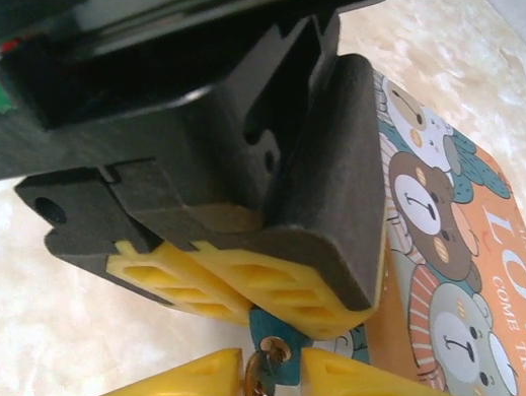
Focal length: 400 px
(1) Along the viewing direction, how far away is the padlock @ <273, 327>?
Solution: Approx. 9.4 cm.
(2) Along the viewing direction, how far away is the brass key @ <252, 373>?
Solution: Approx. 8.9 cm.
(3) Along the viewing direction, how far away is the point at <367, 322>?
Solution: Approx. 12.0 cm.
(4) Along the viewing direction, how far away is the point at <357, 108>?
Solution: Approx. 7.5 cm.
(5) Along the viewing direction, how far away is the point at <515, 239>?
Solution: Approx. 18.9 cm.
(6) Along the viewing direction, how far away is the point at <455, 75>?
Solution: Approx. 39.3 cm.
